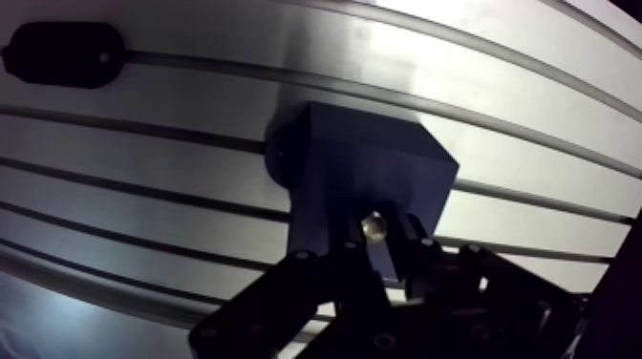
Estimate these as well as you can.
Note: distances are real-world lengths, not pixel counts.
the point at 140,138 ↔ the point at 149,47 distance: 6.5 cm
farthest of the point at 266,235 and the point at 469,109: the point at 266,235
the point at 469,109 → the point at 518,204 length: 9.6 cm
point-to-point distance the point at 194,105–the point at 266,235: 10.9 cm
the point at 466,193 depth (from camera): 25.5 cm
